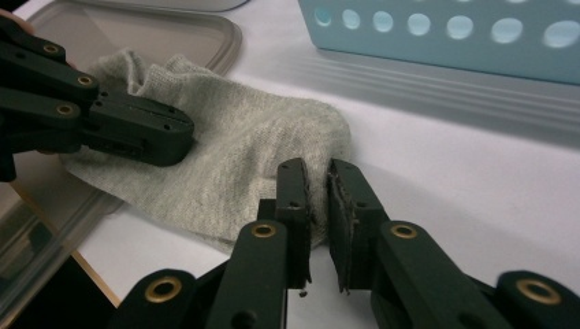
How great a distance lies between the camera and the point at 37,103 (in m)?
0.108

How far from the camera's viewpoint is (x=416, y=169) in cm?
11.1

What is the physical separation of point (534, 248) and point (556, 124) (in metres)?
0.048

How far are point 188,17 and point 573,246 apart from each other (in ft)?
0.831

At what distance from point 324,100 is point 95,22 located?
0.899ft

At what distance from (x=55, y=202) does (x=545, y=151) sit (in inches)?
8.92

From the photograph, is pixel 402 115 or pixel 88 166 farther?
pixel 88 166

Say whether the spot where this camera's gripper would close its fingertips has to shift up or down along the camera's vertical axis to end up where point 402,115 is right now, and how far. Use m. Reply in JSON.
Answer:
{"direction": "up", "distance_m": 0.027}

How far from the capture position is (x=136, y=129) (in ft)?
0.410

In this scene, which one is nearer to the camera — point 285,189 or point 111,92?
point 285,189

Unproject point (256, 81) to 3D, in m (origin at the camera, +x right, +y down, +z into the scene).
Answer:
(-0.018, -0.046, 0.167)

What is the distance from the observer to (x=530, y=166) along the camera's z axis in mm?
99

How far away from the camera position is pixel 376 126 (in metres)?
0.126

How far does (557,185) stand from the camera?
0.306 feet

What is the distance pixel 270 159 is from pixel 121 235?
0.087 metres

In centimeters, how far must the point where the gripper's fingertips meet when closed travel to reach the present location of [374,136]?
3.4

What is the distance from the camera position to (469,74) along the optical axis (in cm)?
12.5

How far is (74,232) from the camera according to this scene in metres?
0.144

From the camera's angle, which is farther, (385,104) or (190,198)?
(385,104)

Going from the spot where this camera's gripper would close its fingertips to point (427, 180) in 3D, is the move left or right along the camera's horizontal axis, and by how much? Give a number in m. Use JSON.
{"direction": "right", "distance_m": 0.041}

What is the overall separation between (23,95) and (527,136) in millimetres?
182

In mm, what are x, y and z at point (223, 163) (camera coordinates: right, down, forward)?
(-23, 0, 105)

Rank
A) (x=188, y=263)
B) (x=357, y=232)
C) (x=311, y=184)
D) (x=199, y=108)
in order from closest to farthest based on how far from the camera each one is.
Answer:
(x=357, y=232)
(x=311, y=184)
(x=188, y=263)
(x=199, y=108)

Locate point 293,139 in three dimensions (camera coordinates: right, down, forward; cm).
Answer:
(0.1, -0.9, 10.0)

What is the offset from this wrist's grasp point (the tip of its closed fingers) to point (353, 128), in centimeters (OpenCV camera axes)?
(1.9, -2.2, 1.7)

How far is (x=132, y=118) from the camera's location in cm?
12.4

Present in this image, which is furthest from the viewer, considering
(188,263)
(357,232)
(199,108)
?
(199,108)
